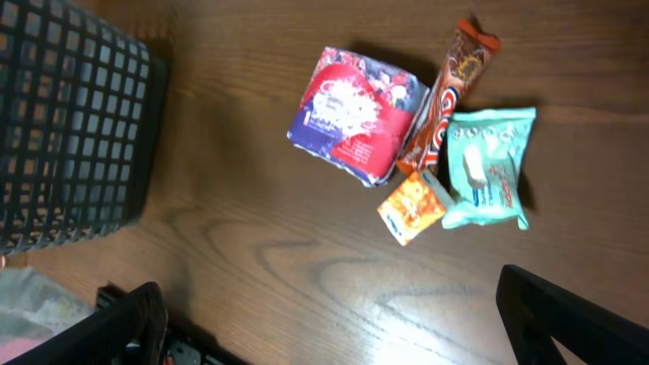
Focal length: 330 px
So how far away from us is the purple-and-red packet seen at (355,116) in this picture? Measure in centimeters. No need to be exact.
35 cm.
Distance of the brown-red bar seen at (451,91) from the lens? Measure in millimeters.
Roughly 334 mm.
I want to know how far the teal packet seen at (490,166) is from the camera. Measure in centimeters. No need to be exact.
Depth: 31 cm.
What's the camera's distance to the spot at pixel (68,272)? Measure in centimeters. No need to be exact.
I'd say 71 cm.
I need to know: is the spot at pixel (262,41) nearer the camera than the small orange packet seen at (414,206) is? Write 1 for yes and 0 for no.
0
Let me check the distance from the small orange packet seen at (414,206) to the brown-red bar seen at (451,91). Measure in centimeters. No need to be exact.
I'd say 12 cm.
